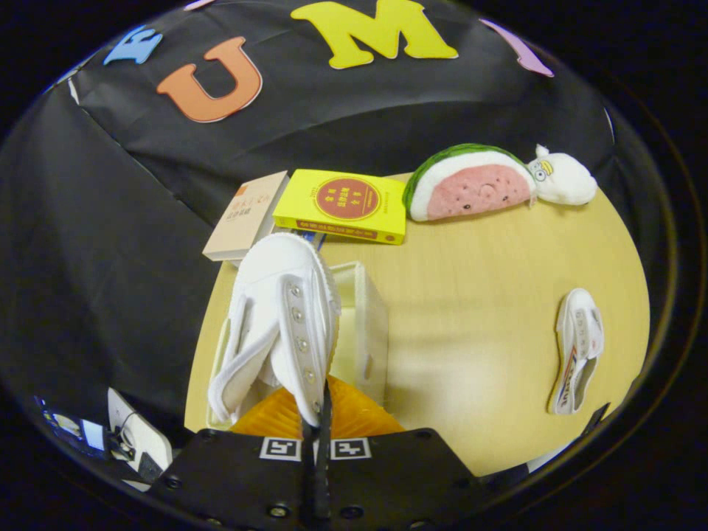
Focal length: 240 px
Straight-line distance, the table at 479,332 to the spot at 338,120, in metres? 0.665 m
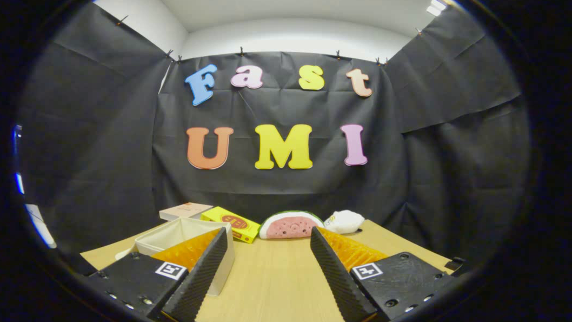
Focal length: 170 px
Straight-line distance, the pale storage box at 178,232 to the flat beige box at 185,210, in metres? 0.296 m
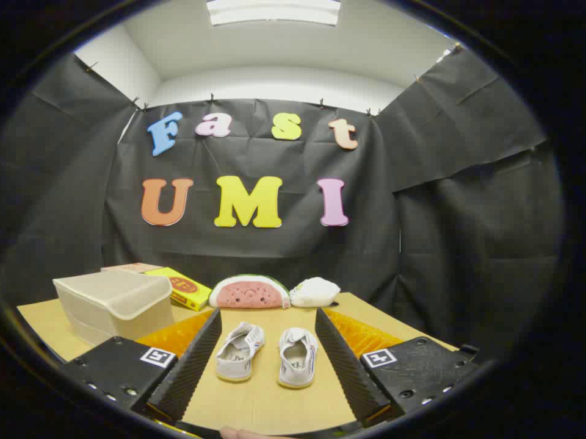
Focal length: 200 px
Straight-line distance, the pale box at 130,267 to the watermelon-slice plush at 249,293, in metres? 0.557 m
